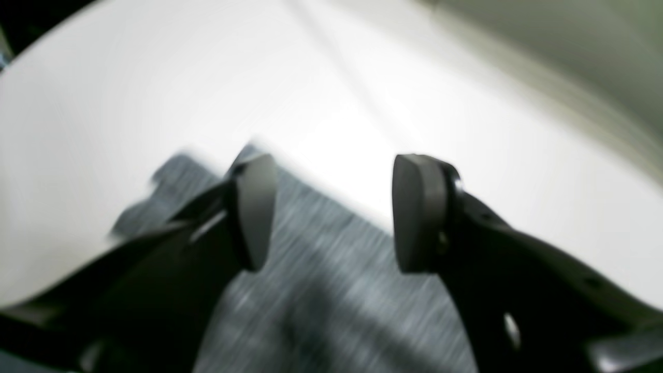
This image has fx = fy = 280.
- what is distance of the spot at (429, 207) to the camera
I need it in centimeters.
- I'd say 8.1 centimeters.
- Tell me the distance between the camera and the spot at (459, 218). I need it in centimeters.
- I'd estimate 8.0 centimeters.
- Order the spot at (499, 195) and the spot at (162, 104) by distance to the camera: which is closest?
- Looks like the spot at (162, 104).
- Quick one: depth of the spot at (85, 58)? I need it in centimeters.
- Around 20.8 centimeters.
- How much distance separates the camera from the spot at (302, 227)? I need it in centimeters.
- Around 17.9 centimeters.
